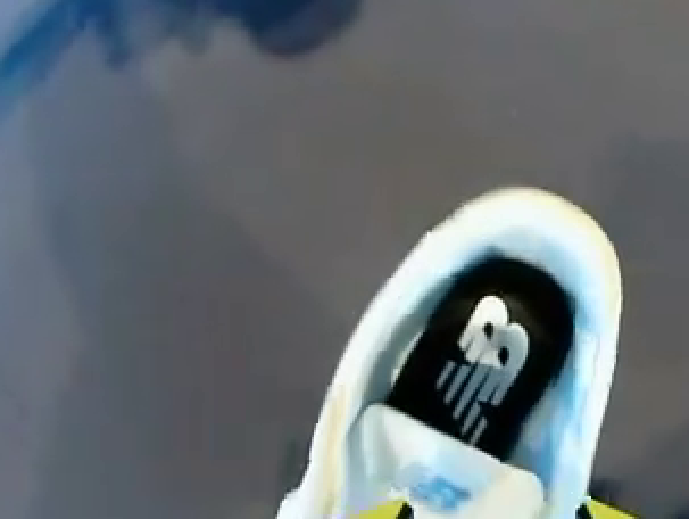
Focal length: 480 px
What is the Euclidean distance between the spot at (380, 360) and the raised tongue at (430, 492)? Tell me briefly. Looks like 45 mm.
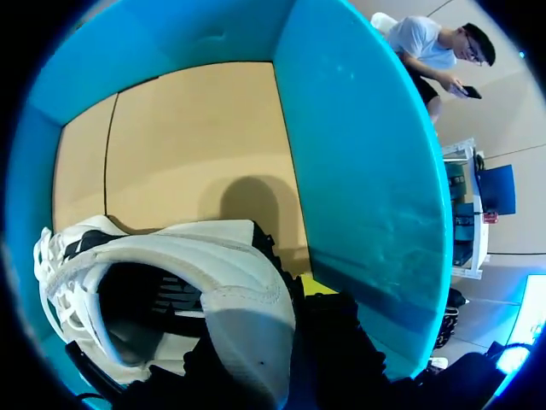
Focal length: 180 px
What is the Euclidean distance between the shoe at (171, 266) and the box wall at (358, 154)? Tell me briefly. Looks like 106 mm.
